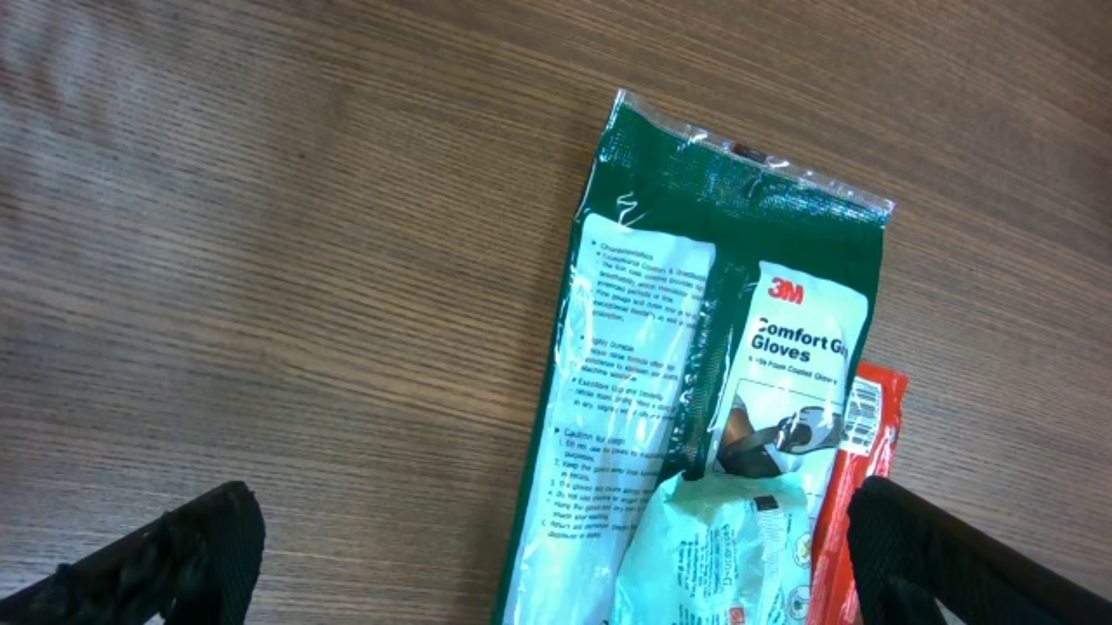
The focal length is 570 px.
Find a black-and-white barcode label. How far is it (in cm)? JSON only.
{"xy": [862, 405], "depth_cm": 23.8}
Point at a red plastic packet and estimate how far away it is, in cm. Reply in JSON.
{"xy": [866, 450], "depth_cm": 23.8}
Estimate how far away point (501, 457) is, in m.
0.208
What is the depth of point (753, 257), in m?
0.217
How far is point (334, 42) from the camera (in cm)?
19.2
